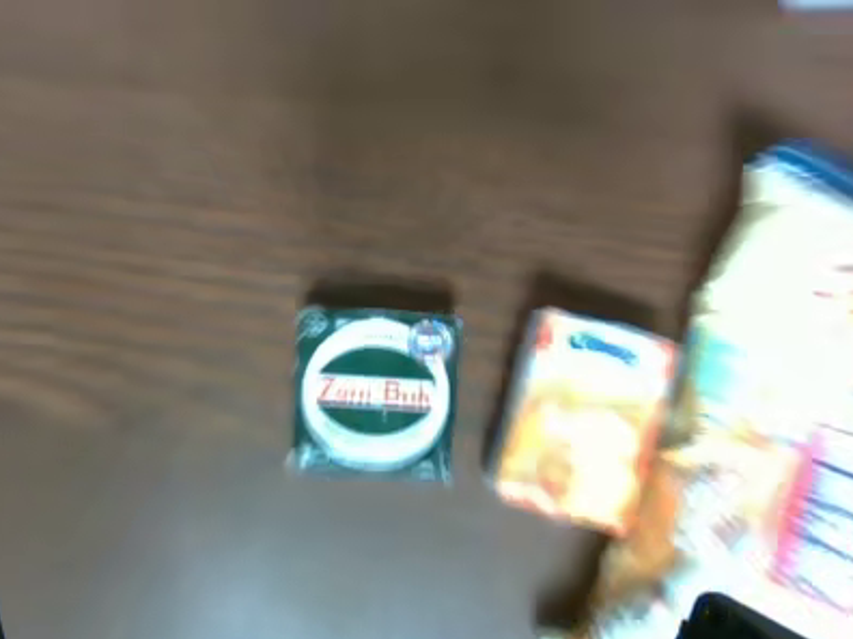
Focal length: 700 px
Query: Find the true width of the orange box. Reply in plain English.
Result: I'd put it at 0.057 m.
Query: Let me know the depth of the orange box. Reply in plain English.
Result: Around 0.257 m.
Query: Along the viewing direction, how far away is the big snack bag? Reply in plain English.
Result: Roughly 0.247 m from the viewpoint.
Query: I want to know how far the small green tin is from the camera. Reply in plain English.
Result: 0.267 m.
